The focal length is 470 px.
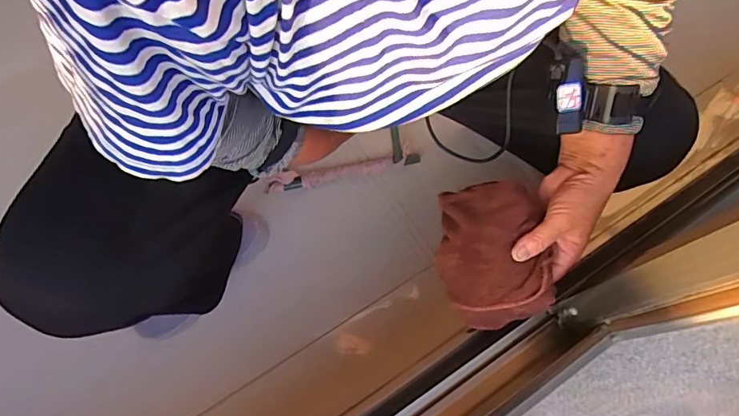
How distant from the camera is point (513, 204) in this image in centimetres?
47.8

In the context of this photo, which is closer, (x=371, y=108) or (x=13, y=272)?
(x=371, y=108)

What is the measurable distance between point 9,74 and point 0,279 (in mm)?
1185

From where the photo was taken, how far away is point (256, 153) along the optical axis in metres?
0.478

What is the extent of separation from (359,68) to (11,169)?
53.88 inches

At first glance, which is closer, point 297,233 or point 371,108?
point 371,108

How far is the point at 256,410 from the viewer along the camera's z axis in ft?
2.673

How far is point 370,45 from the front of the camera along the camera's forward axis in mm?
297

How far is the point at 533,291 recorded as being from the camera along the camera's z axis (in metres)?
0.452

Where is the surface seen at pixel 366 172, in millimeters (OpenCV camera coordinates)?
(-5, -69, 935)

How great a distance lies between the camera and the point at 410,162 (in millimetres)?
946

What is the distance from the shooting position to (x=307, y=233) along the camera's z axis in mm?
921

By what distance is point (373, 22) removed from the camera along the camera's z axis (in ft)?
0.906

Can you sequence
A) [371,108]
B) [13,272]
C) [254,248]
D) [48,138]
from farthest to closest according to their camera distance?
[48,138]
[254,248]
[13,272]
[371,108]

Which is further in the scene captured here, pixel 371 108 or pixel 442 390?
pixel 442 390

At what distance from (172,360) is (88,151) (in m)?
0.488

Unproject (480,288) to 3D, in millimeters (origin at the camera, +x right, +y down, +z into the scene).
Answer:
(107, 78, 456)

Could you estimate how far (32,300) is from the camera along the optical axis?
43.3 centimetres

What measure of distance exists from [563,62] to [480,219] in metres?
0.166

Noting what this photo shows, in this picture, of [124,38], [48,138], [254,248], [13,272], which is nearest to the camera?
[124,38]

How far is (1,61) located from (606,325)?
1.570 m

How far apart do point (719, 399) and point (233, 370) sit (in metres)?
0.951

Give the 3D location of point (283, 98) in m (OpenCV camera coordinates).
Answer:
(-0.059, -0.075, 0.327)
